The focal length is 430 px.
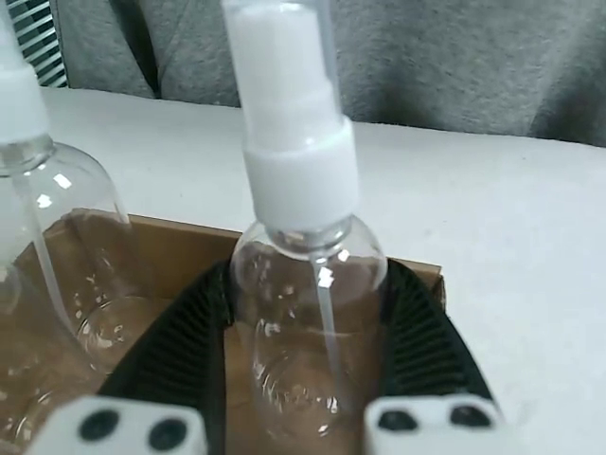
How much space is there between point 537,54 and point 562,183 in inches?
2.92

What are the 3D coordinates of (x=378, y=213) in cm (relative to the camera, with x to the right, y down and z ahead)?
(3.6, -0.8, 22.8)

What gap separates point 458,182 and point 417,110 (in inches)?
2.75

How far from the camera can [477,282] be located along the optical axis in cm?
19.7

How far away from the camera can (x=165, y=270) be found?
174mm

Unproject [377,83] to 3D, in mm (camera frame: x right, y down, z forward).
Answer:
(44, -96, 286)

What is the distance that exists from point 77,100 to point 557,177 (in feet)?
1.08

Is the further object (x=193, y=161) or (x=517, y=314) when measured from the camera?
(x=193, y=161)

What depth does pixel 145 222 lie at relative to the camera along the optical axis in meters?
0.16

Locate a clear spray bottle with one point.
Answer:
(305,237)

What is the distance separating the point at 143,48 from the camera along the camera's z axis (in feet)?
1.09

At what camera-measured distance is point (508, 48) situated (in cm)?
24.1

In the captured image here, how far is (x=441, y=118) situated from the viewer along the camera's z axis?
28.3 centimetres

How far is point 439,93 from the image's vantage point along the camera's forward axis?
272 millimetres

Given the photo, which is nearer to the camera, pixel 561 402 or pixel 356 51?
pixel 561 402

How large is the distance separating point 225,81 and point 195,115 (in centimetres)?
3.8

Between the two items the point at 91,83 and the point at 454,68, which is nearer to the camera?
the point at 454,68

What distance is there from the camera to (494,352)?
173 millimetres
